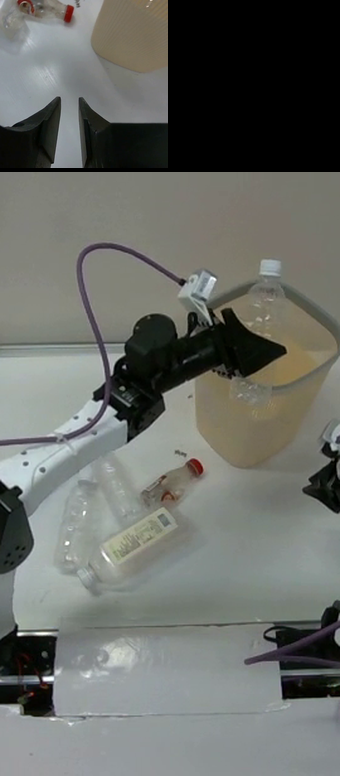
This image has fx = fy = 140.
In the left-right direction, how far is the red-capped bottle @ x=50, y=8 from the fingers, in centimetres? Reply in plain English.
Measured sideways from the fingers, the position of the red-capped bottle @ x=50, y=8 is 5.8 centimetres to the left.
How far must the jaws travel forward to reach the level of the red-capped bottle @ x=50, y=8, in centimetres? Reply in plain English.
Only counting the approach direction, the red-capped bottle @ x=50, y=8 is forward of the fingertip plane by 29.8 centimetres.
